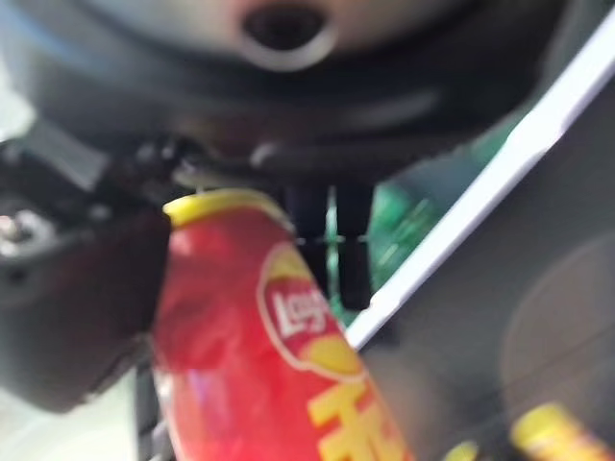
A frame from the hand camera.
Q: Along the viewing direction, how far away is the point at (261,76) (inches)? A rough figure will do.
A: 2 inches.
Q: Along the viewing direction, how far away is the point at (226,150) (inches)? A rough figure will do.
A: 2 inches.
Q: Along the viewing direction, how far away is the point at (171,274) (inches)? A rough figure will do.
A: 3 inches.
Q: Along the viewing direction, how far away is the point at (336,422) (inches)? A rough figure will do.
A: 3 inches.
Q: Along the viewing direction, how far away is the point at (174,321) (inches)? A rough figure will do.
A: 3 inches.
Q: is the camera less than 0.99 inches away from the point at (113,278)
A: No.
